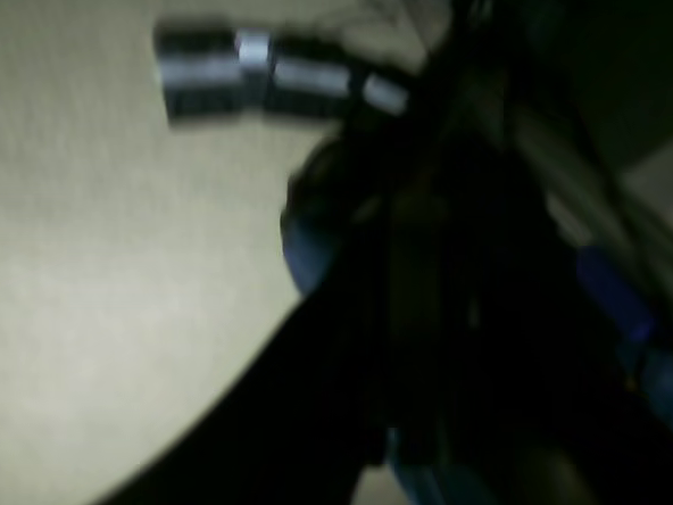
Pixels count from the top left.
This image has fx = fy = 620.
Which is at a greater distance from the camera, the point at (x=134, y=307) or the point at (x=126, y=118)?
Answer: the point at (x=134, y=307)
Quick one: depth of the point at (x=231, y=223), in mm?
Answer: 1040 millimeters
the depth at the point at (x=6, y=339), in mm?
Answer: 1054 millimeters
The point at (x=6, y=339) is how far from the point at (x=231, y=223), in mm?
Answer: 391 millimeters
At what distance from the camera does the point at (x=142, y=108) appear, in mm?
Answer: 890 millimeters
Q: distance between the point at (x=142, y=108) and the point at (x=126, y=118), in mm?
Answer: 25 millimeters
